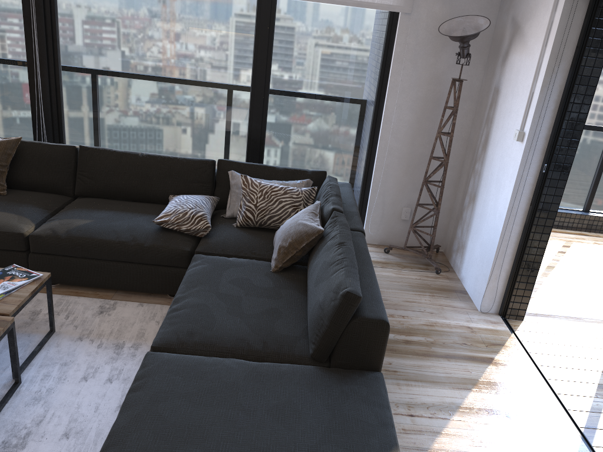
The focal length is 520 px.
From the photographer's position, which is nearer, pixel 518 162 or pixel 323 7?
pixel 518 162

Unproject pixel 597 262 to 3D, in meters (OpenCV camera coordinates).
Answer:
(2.64, 0.25, 4.65)

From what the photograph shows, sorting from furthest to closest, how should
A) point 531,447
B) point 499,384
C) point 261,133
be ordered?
point 261,133
point 499,384
point 531,447

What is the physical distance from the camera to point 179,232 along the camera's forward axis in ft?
10.6

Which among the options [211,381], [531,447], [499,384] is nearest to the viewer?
[211,381]

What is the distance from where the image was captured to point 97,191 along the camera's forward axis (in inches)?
143

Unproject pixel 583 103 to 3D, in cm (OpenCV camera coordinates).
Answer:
(160, -74, 297)

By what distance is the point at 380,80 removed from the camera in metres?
3.94

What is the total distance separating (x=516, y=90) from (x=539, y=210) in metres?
0.76

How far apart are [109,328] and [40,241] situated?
71 centimetres

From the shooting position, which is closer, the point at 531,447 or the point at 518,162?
the point at 531,447

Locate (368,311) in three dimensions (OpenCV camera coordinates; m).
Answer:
(0.28, 0.32, 2.16)

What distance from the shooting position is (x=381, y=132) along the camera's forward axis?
4023 millimetres

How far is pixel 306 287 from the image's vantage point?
2770 millimetres

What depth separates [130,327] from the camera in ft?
9.41

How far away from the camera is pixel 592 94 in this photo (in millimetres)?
2949

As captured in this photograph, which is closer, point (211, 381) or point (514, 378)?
point (211, 381)

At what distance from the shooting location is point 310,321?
230cm

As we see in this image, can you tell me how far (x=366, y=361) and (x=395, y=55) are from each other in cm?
249

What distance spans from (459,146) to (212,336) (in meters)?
2.67

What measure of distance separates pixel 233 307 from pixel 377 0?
2.48m

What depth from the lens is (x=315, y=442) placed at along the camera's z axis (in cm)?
173

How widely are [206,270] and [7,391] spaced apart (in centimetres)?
106
